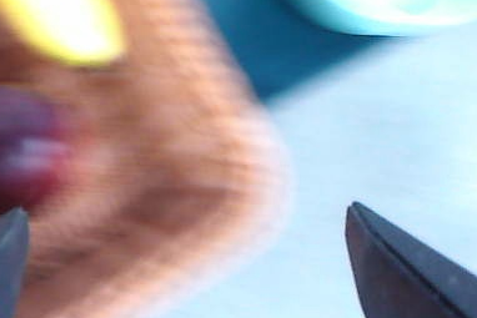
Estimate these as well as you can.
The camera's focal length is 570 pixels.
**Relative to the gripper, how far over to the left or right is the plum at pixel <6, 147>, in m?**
0.073 left

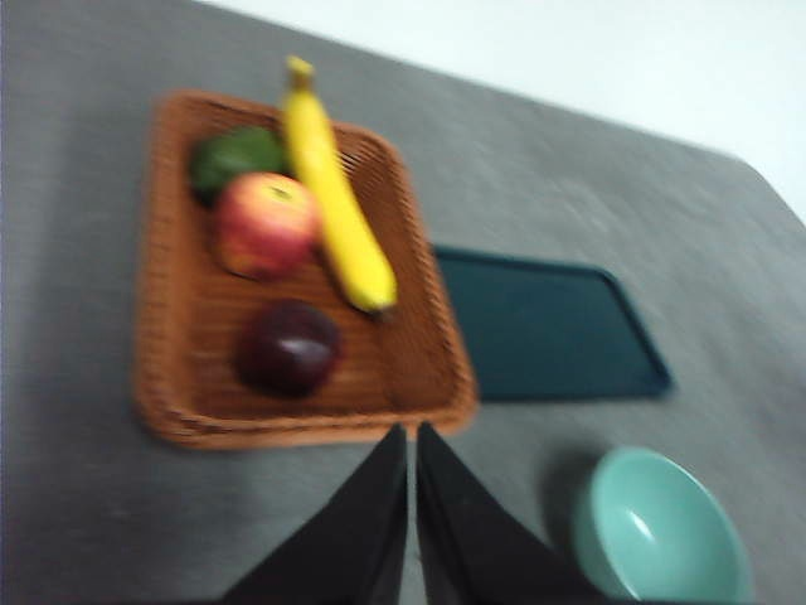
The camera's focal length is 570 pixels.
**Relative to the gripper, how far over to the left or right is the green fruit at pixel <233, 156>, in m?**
0.128 left

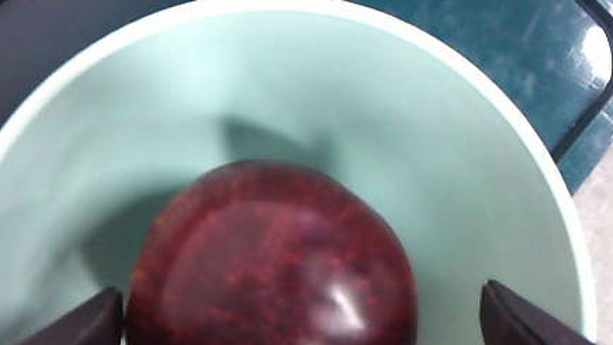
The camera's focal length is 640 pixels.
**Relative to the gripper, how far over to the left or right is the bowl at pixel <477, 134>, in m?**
0.036 right

